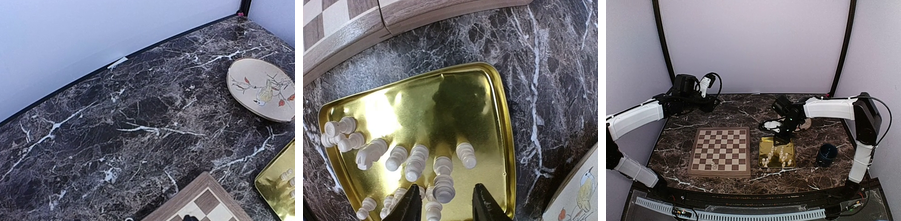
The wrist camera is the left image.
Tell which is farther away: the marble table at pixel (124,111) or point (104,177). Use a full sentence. Ranking the marble table at pixel (124,111) and point (104,177) by depth, the farther comes out as the marble table at pixel (124,111).
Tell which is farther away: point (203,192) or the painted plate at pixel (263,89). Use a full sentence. Ranking point (203,192) and the painted plate at pixel (263,89) by depth, the farther comes out as the painted plate at pixel (263,89).
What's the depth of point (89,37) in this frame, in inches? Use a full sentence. The z-distance from the camera to point (89,37) is 17.7 inches.
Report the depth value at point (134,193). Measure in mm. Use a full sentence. From where the picture was taken, point (134,193) is about 324 millimeters away.
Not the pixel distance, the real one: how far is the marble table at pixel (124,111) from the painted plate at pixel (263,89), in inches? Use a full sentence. The distance from the marble table at pixel (124,111) to the painted plate at pixel (263,89) is 13.0 inches.
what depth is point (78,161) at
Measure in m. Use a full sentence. The distance from the camera to point (78,161) is 0.358 meters.
